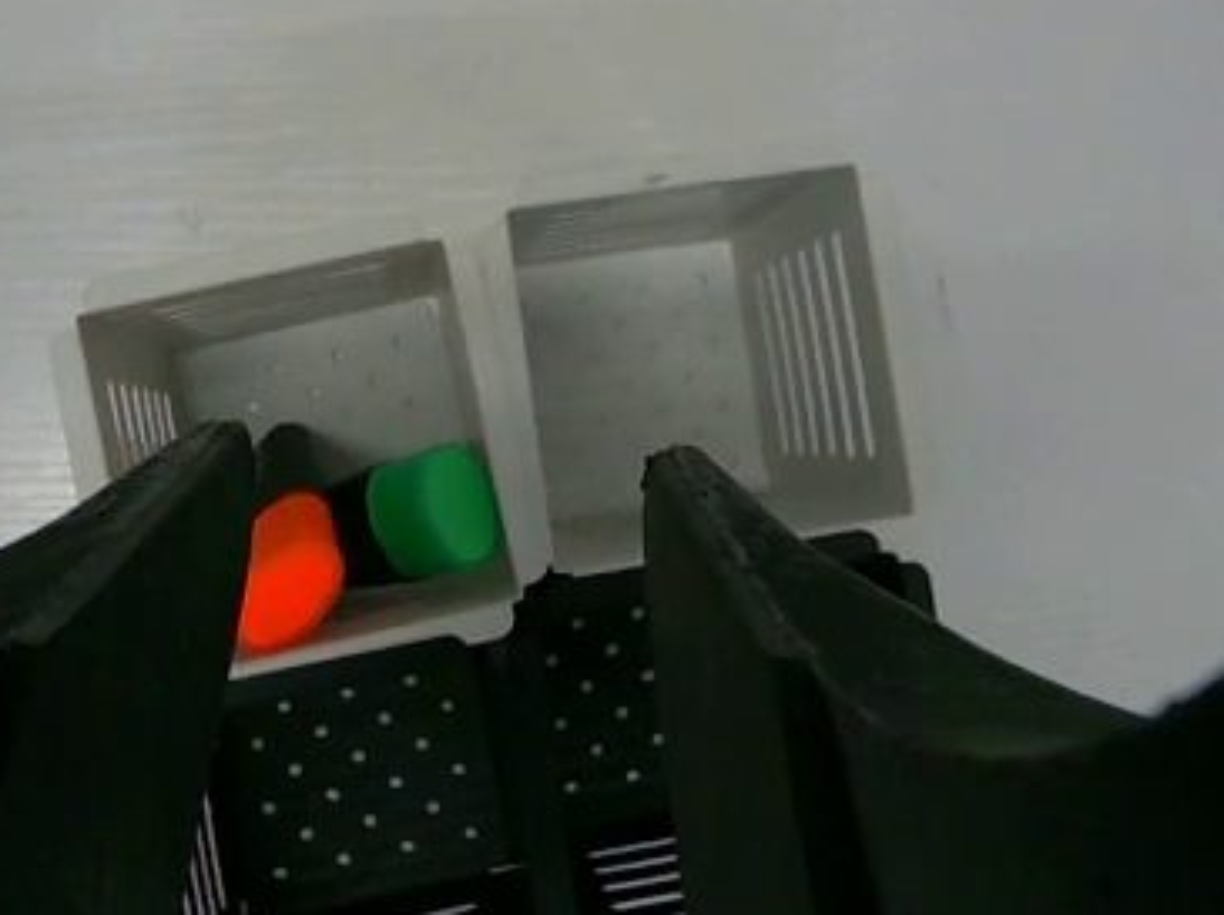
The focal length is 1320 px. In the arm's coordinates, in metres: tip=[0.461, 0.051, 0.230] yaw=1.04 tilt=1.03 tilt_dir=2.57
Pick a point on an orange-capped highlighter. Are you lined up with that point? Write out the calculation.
Orange-capped highlighter: at (286, 574)
Going straight down, the gripper lands at: (426, 483)
Error right in the image ≈ -0.027 m
Error up in the image ≈ -0.018 m
Image right, in the arm's axes = (cos(yaw), sin(yaw)) = (cos(1.04), sin(1.04)) = (0.506, 0.862)
Image up, in the arm's axes = (-sin(yaw), cos(yaw)) = (-0.862, 0.506)
Move = error right · image right + error up · image up = -0.027 · (0.506, 0.862) + (-0.018) · (-0.862, 0.506) = (0.002, -0.032) m
Goal = tip + move = (0.461, 0.051) + (0.002, -0.032) = (0.463, 0.019) m
Distance to move = √(0.002² + (-0.032)²) = 0.032 m
Lined up (within 0.02 m)? 0.032 ≥ 0.02, so no
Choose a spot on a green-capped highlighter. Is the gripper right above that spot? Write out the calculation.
Green-capped highlighter: at (430, 511)
Going straight down, the gripper lands at: (426, 483)
Error right in the image ≈ 0.001 m
Error up in the image ≈ -0.005 m
Image right, in the arm's axes = (cos(yaw), sin(yaw)) = (cos(1.04), sin(1.04)) = (0.506, 0.862)
Image up, in the arm's axes = (-sin(yaw), cos(yaw)) = (-0.862, 0.506)
Move = error right · image right + error up · image up = 0.001 · (0.506, 0.862) + (-0.005) · (-0.862, 0.506) = (0.005, -0.002) m
Goal = tip + move = (0.461, 0.051) + (0.005, -0.002) = (0.466, 0.049) m
Distance to move = √(0.005² + (-0.002)²) = 0.005 m
Lined up (within 0.02 m)? 0.005 < 0.02, so yes
